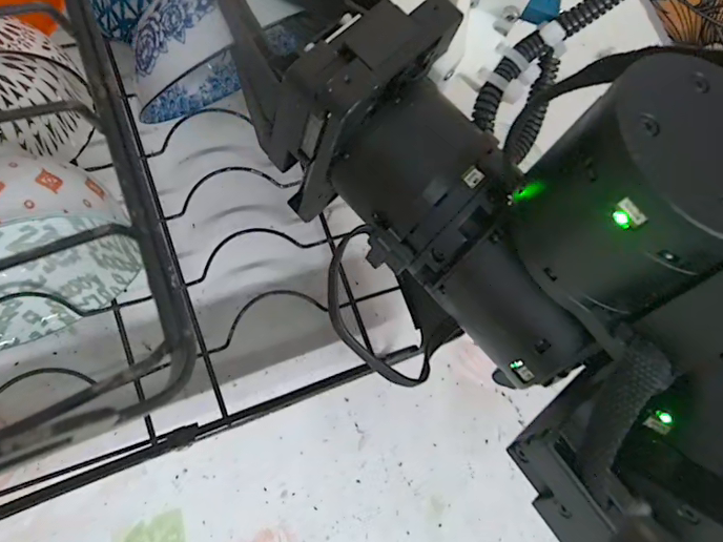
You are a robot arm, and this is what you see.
> How far into the scene is the point at x=667, y=276, counting from the camera?
Options: 5.0 inches | 8.2 inches | 3.1 inches | 1.9 inches
8.2 inches
> Depth comparison between the point at x=592, y=476 and the point at x=367, y=515: which is farther?
Options: the point at x=592, y=476 | the point at x=367, y=515
the point at x=367, y=515
> How far does the point at x=244, y=433 sit from the point at x=414, y=408?
Options: 4.1 inches | 2.5 inches
4.1 inches
> Quick sanity check: the point at x=244, y=433 more than 7 inches out from the camera?
Options: No | Yes
Yes
> Which is the far one, the point at x=374, y=207 or the point at x=344, y=327?
Options: the point at x=374, y=207 | the point at x=344, y=327
the point at x=344, y=327
> How far does the camera sit from the point at x=414, y=408?
Options: 17.1 inches | 33.9 inches
17.1 inches
